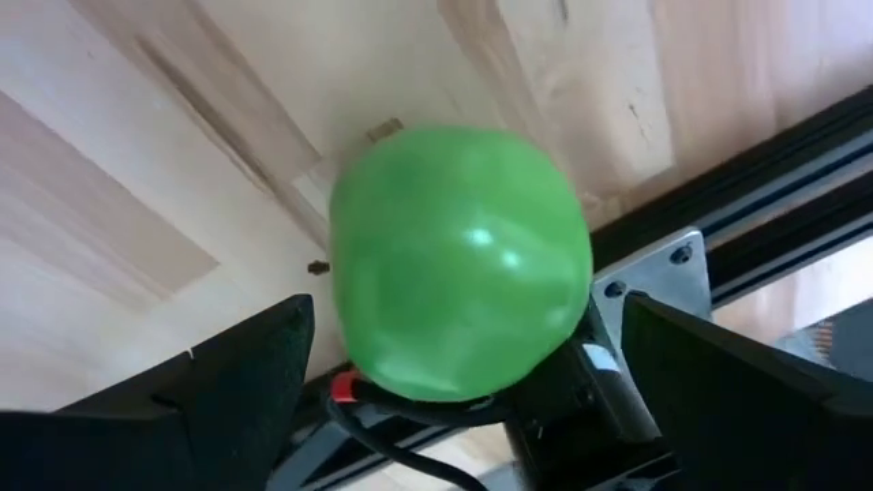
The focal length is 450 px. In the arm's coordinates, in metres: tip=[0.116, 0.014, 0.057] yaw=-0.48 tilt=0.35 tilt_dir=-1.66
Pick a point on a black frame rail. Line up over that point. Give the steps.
Black frame rail: at (764, 217)
Spot straight below the gripper: (438, 177)
Error right in the picture: about 0.140 m
Error up in the picture: about -0.027 m
Picture right, in the arm's axes = (cos(yaw), sin(yaw)) = (cos(-0.48), sin(-0.48)) = (0.887, -0.462)
Picture up, in the arm's axes = (-sin(yaw), cos(yaw)) = (0.462, 0.887)
Move = error right * picture right + error up * picture up = 0.140 * (0.887, -0.462) + (-0.027) * (0.462, 0.887) = (0.112, -0.089) m
Target = tip + move = (0.116, 0.014) + (0.112, -0.089) = (0.228, -0.075) m
Distance to move = sqrt(0.112^2 + (-0.089)^2) = 0.143 m
Lined up before the move (within 0.02 m)? 0.143 >= 0.02, so no
